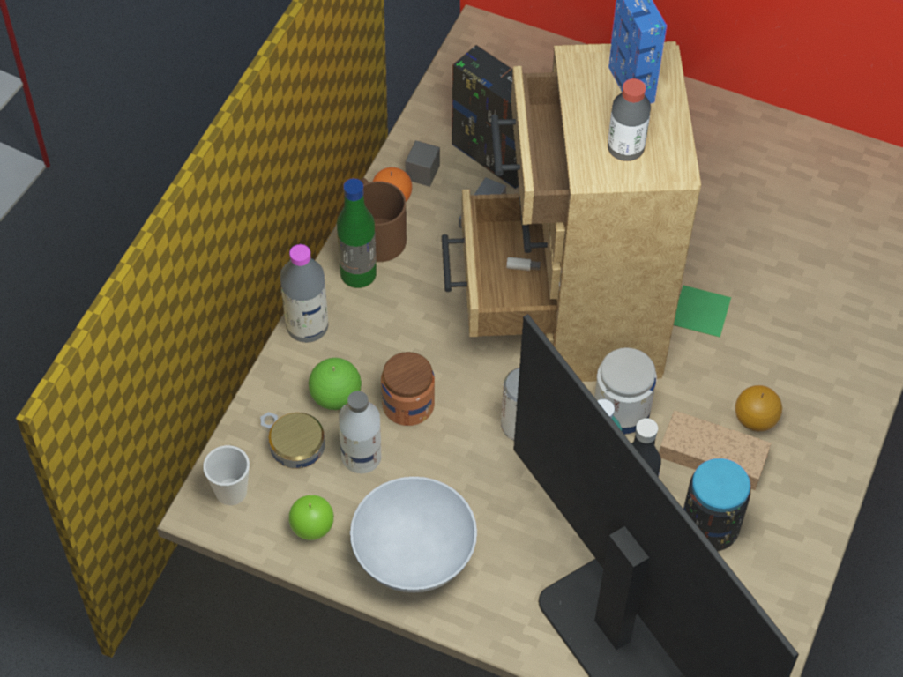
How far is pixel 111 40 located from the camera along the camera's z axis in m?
4.144

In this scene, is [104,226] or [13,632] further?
[104,226]

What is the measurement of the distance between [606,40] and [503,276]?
0.612 metres

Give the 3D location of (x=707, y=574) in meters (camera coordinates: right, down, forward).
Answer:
(0.318, 0.292, 2.295)

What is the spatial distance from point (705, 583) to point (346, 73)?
4.777 feet

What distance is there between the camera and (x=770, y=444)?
9.253 feet

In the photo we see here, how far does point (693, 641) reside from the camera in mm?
2447

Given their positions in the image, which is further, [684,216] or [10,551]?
[10,551]

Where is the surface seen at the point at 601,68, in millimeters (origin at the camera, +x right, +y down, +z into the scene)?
(214, -385, 2639)

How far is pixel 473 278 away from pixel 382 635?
856 millimetres

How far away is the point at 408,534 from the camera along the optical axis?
2.767 metres

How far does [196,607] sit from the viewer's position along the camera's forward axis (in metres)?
3.385

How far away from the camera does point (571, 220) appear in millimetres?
2565

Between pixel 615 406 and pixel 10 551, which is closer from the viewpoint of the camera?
pixel 615 406

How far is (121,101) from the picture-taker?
4045 mm

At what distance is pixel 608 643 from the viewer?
8.751ft

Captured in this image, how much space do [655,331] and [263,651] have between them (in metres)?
1.015
